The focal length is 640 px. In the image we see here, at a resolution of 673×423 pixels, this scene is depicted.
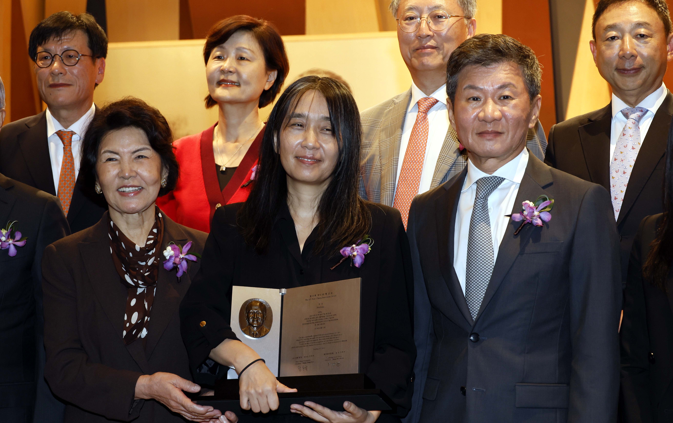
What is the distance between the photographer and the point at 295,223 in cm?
240

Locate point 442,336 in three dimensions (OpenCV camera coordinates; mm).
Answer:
(380, 446, 2289)

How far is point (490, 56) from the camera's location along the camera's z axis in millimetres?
2350

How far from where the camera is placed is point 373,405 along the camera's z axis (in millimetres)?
1979

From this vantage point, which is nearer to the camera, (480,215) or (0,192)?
(480,215)

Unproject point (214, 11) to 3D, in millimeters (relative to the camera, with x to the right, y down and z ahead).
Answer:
(-982, -1606, 5145)

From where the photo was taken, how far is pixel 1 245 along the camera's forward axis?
8.68 feet

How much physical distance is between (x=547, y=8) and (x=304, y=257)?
3.39 m

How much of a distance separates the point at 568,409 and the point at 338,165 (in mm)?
1147

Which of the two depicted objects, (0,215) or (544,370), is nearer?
(544,370)

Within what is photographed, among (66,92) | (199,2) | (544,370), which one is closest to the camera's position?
(544,370)

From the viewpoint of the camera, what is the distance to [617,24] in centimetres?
305

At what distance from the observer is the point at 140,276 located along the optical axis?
2.52m

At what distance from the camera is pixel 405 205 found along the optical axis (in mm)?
2971

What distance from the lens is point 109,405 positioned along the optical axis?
89.9 inches

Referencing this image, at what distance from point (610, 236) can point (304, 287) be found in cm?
102

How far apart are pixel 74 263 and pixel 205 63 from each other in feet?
4.85

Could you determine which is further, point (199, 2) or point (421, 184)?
point (199, 2)

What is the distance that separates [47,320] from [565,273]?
1.90m

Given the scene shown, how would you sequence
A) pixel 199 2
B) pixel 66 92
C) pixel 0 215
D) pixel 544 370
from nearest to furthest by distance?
pixel 544 370, pixel 0 215, pixel 66 92, pixel 199 2

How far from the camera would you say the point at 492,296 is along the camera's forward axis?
2.13 metres

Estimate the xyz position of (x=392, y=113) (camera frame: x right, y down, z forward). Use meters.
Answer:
(0.29, -0.51, 3.32)

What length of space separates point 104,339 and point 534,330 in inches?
61.5
